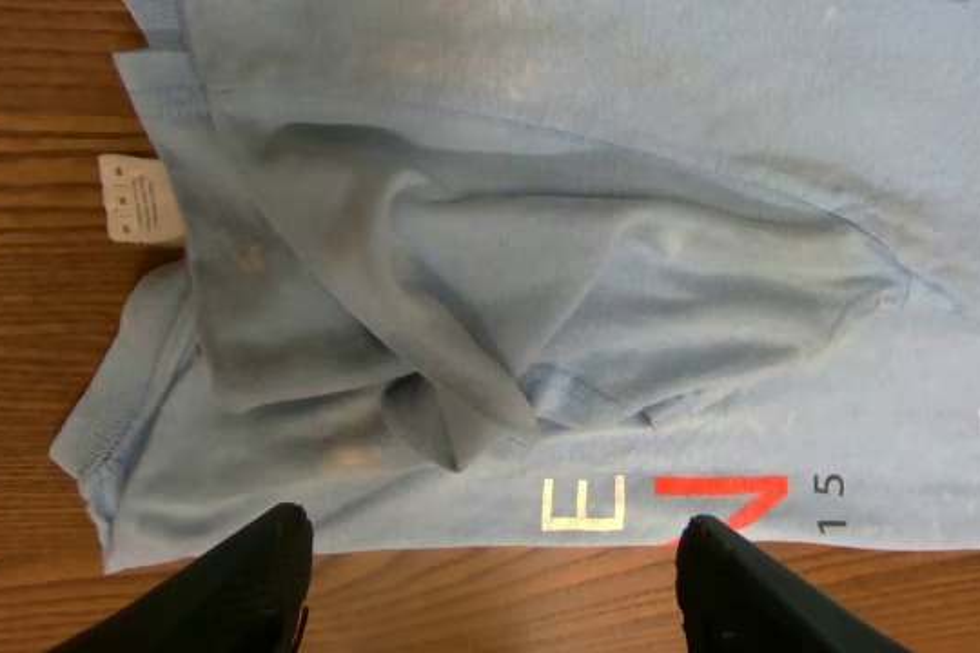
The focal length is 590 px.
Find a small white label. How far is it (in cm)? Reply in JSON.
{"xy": [144, 218], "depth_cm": 18.0}
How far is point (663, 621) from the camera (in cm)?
27.4
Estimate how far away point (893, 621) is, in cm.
28.8
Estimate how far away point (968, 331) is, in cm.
21.9
